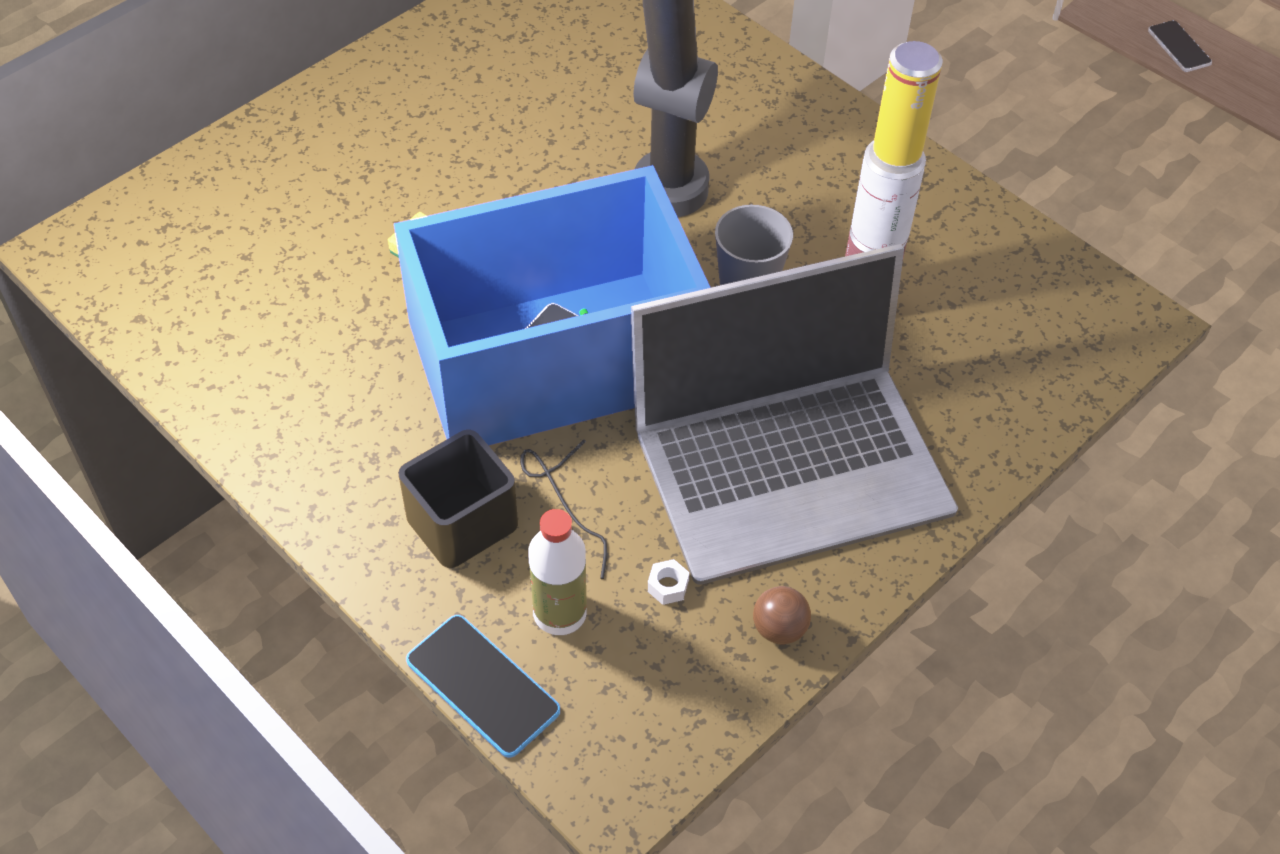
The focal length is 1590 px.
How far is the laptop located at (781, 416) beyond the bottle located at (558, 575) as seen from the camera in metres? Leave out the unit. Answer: 0.25
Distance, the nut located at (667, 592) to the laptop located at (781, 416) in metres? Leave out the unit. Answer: 0.27
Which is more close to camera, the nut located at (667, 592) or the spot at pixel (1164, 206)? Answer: nut located at (667, 592)
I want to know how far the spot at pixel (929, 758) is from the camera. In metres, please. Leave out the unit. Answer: 2.36
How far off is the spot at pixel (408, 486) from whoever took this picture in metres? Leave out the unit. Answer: 1.65
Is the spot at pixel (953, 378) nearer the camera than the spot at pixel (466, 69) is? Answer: Yes
